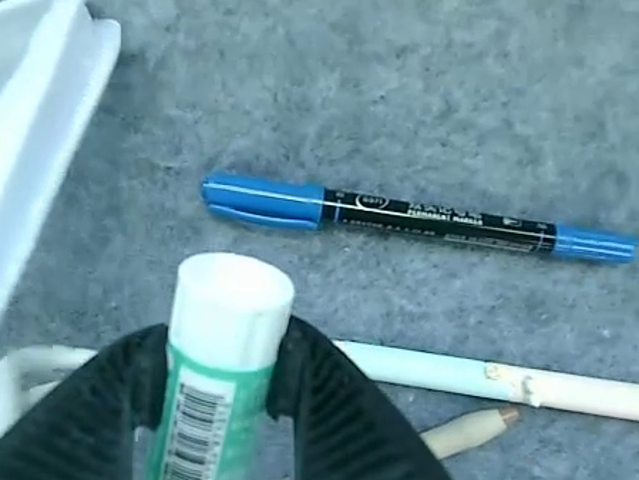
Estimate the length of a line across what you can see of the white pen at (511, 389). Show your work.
Real size ≈ 1.2 cm
Opposite edges: (509, 402), (515, 366)
Apparent size = √((515 - 509)² + (402 - 366)²) = 36 px
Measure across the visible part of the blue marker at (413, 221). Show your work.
Real size ≈ 13.7 cm
Opposite edges: (201, 193), (634, 250)
Apparent size = √((634 - 201)² + (250 - 193)²) = 437 px
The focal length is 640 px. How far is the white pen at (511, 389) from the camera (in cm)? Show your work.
Distance = focal length × real size / apparent size = 640 × 1.2 / 36 = 21.3 cm
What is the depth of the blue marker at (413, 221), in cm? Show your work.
Distance = focal length × real size / apparent size = 640 × 13.7 / 437 = 20.1 cm
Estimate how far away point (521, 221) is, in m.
0.204
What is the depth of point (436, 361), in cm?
21.7
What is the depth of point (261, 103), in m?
0.210
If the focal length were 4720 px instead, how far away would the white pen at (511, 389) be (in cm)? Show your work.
Distance = focal length × real size / apparent size = 4720 × 1.2 / 36 = 157.3 cm
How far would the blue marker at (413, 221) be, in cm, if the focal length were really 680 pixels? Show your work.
Distance = focal length × real size / apparent size = 680 × 13.7 / 437 = 21.3 cm
